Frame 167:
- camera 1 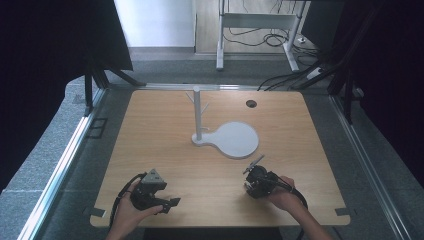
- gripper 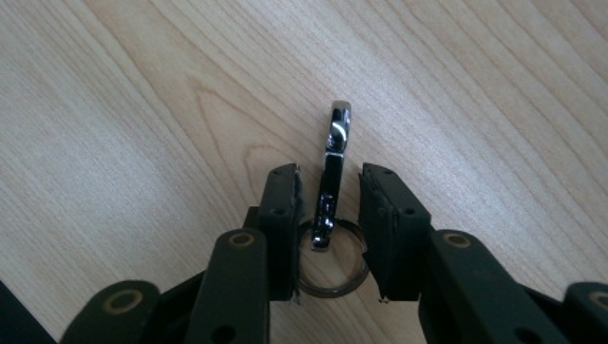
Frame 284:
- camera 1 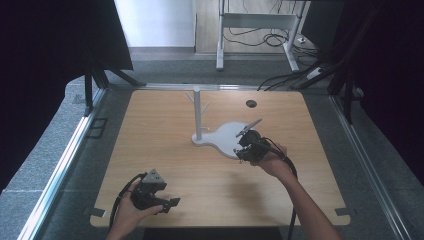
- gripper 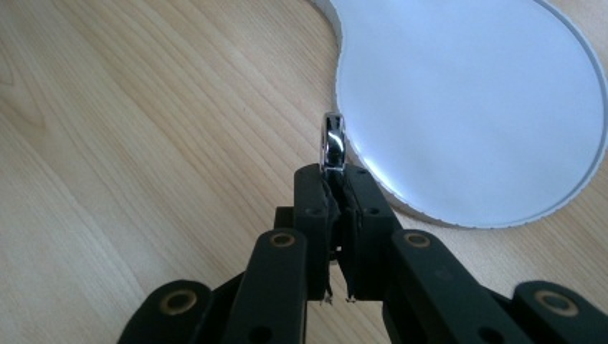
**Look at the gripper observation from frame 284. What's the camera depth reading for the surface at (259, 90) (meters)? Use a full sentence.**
The surface at (259, 90) lies at roughly 0.207 meters from the camera.

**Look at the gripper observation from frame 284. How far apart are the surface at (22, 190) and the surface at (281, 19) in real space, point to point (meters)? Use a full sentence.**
distance from the surface at (22, 190) to the surface at (281, 19) is roughly 0.202 meters

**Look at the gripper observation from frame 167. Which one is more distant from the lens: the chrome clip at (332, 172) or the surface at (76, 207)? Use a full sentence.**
As for the chrome clip at (332, 172) and the surface at (76, 207), the farther away is the surface at (76, 207).

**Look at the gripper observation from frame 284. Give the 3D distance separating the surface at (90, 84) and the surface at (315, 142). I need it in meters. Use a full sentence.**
In the real scene, the surface at (90, 84) and the surface at (315, 142) are separated by 0.157 meters, point to point.

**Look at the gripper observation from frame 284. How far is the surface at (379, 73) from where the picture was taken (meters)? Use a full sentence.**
The depth at the surface at (379, 73) is 0.196 meters.

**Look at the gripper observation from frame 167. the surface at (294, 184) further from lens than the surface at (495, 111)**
no

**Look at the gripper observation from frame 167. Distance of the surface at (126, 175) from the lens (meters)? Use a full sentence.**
From the look of it, the surface at (126, 175) is 0.112 meters from the camera.

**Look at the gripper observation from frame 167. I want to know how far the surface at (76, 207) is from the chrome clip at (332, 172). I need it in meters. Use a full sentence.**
The vector from the surface at (76, 207) to the chrome clip at (332, 172) has a length of 0.094 meters.

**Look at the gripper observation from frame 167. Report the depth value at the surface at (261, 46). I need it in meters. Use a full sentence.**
The distance from the camera to the surface at (261, 46) is 0.112 meters.

